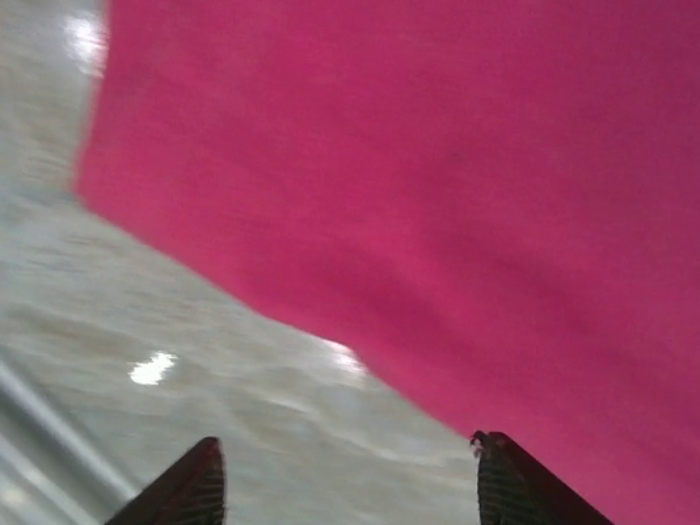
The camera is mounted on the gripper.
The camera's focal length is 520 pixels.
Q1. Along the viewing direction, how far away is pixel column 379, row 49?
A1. Around 15.0 cm.

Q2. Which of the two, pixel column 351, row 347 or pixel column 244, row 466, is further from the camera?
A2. Pixel column 244, row 466, by depth.

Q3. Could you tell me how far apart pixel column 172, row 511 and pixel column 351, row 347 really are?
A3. The distance is about 12.6 cm.

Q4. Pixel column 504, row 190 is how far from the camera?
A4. The camera is 16.0 cm from pixel column 504, row 190.

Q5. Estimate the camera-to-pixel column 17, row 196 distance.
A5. Roughly 18.7 cm.

